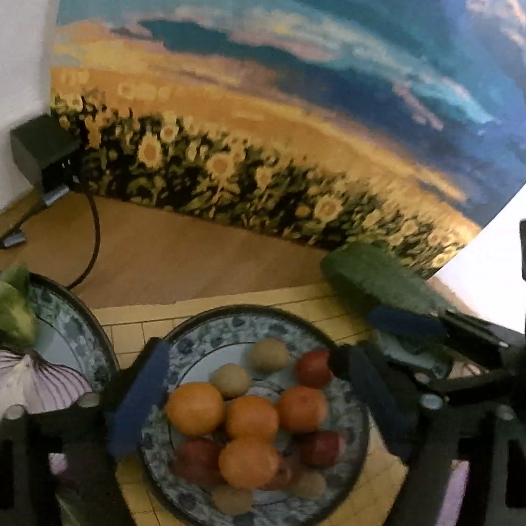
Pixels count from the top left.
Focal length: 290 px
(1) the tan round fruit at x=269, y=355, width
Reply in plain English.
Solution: Looks like 0.029 m.
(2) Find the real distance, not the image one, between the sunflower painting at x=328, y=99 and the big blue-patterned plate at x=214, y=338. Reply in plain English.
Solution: They're about 0.195 m apart.
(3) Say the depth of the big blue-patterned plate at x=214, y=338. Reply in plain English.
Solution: Depth: 0.198 m.
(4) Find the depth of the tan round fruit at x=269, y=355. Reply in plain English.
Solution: Around 0.191 m.
